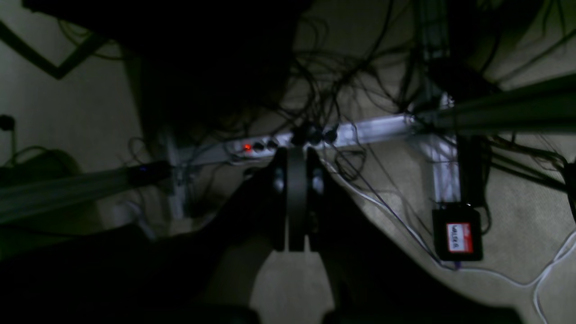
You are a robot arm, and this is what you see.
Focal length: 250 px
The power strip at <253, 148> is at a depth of 685 mm.
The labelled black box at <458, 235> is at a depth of 614 mm.
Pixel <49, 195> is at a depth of 464 mm.
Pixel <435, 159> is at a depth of 623 mm.
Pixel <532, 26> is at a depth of 572 mm.
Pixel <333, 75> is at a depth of 680 mm.
